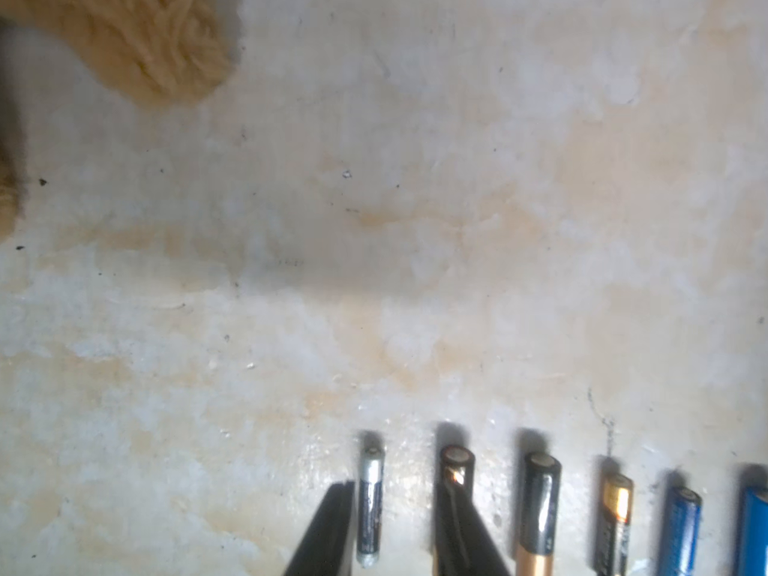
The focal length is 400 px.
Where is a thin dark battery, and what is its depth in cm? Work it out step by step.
Position in the image: (369, 515)
Opposite edges: (366, 567), (373, 446)
Span in the image = sqrt((373 - 366)^2 + (567 - 446)^2) = 121 px
Real span: about 4.7 cm
Distance from the camera = focal length * real span / span in the image = 400 * 4.7 / 121 = 15.5 cm
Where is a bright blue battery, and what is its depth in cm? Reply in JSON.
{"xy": [765, 540], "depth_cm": 15.3}
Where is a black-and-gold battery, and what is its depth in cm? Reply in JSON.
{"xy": [541, 465], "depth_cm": 15.3}
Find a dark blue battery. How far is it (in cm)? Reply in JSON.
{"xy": [681, 533], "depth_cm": 15.7}
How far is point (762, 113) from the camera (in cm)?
15.0
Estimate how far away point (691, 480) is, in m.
0.163
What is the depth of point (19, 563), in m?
0.171
